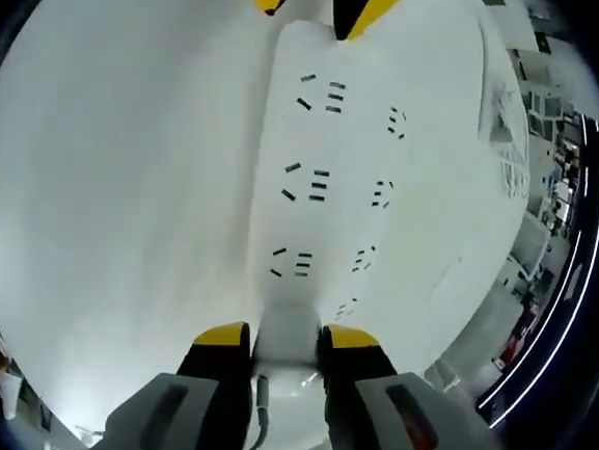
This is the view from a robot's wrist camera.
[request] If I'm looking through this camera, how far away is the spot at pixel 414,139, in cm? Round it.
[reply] 15 cm.
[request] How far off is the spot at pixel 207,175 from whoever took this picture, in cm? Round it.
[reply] That's 11 cm.
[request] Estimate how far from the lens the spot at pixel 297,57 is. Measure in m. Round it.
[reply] About 0.09 m.
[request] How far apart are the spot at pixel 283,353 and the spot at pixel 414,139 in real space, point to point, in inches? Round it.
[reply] ~7 in
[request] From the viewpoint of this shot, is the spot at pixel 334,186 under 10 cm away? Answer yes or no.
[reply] No.
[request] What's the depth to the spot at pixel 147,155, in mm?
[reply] 93 mm or so.
